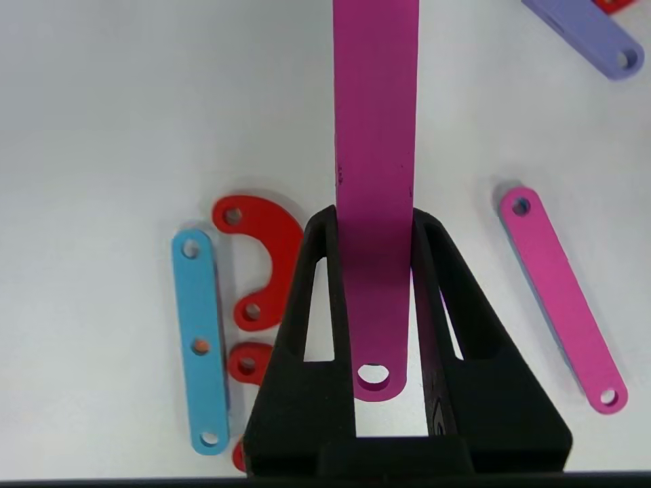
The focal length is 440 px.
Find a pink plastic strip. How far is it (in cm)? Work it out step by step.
Position in the image: (532, 236)
Edge pixels: (511, 189), (613, 413)
Size in the image = sqrt((613 - 511)^2 + (413 - 189)^2) = 246 px
Physical size: about 13.2 cm
Depth = focal length * physical size / size in the image = 440 * 13.2 / 246 = 23.6 cm
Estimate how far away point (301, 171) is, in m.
0.226
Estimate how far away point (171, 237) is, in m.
0.230
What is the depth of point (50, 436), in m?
0.244
